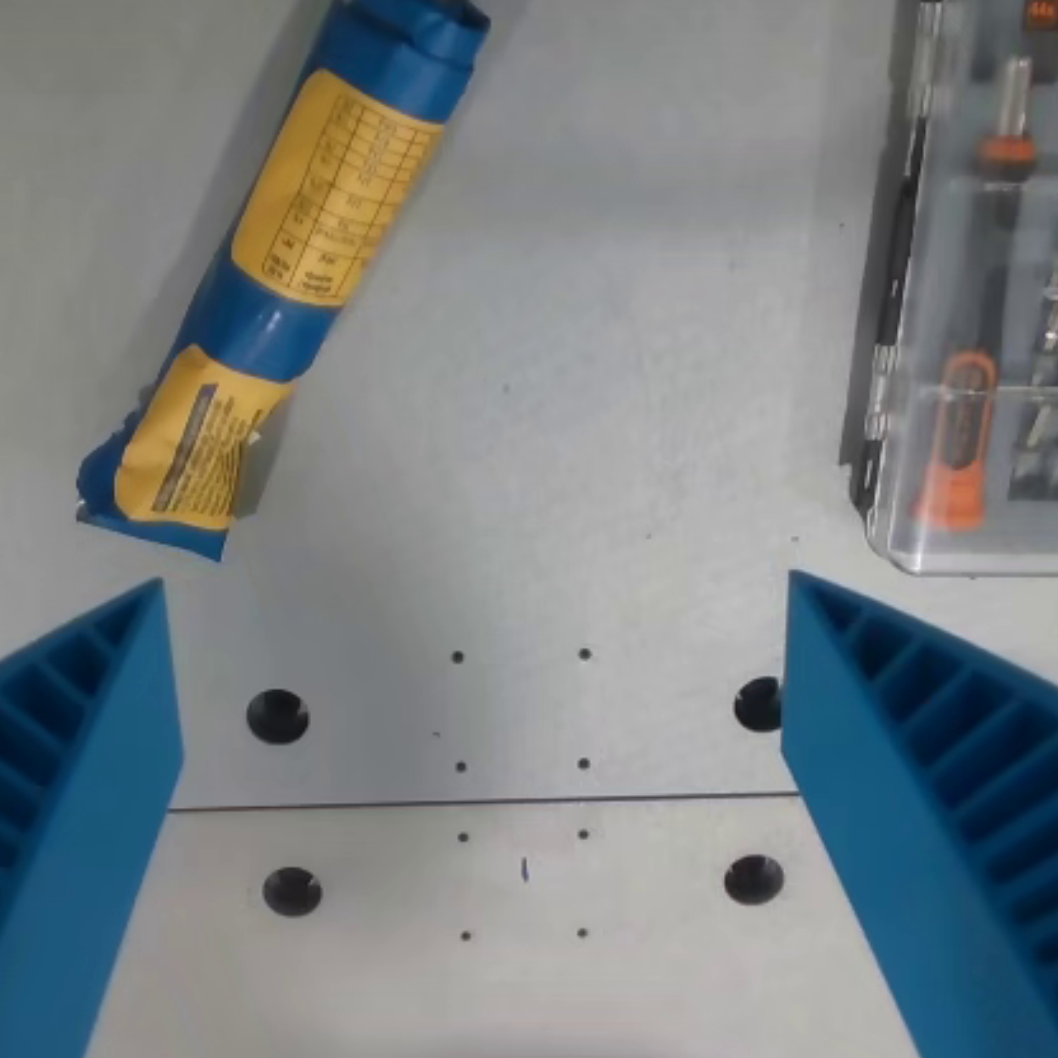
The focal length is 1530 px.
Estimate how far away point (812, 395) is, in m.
0.408
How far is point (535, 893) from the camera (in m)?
0.477
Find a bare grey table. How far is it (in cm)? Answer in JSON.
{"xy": [637, 453], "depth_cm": 41.5}
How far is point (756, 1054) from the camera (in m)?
0.506
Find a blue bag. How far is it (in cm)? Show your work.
Position in the image: (293, 253)
Endpoints: (237, 226), (354, 288)
Size in pixels = √((354 - 237)² + (288 - 226)²) = 132 px
Real size ≈ 3.0 cm
Depth = focal length × real size / size in pixels = 1530 × 3.0 / 132 = 34.8 cm
